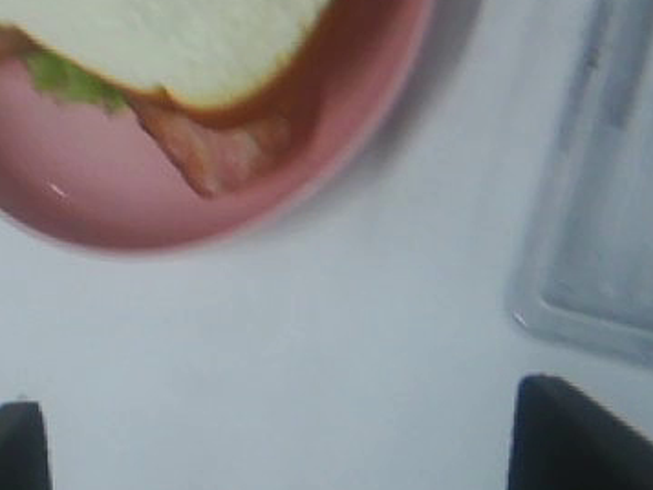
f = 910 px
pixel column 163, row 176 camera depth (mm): 330
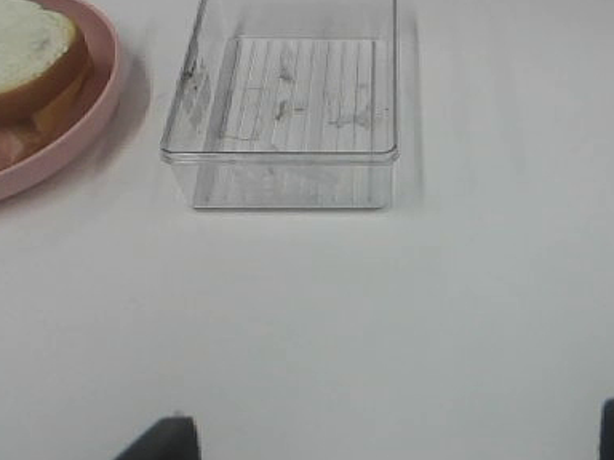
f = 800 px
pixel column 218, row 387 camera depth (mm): 395
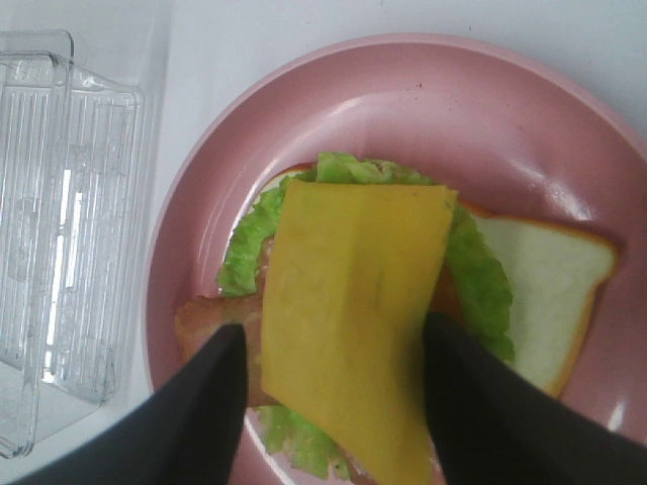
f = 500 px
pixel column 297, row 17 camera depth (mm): 225
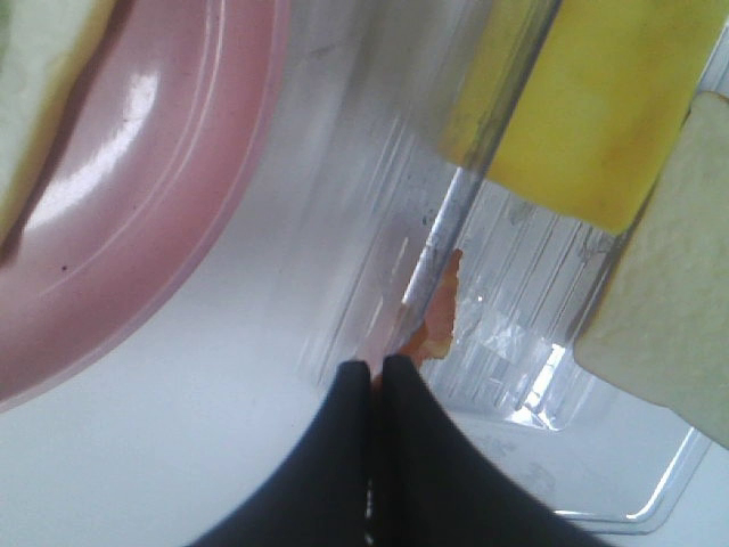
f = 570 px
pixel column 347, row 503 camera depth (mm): 70
